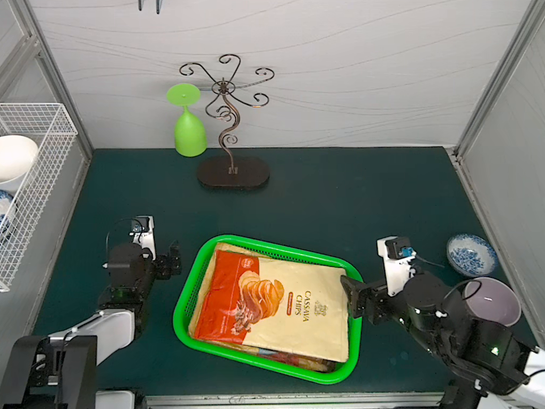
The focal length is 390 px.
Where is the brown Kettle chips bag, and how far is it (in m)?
(304, 362), 0.786 m
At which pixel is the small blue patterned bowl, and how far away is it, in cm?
(473, 255), 99.3 cm
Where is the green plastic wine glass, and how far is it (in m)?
(189, 144), 0.987 m
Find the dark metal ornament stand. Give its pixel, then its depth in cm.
(216, 173), 117.1 cm
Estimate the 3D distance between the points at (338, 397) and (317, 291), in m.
0.224
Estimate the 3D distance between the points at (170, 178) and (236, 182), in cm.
20.3
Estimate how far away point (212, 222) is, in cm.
106.4
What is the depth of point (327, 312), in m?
0.796
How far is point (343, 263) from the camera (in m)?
0.887
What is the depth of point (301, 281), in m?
0.835
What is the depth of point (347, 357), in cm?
73.3
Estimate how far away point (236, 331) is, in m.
0.757
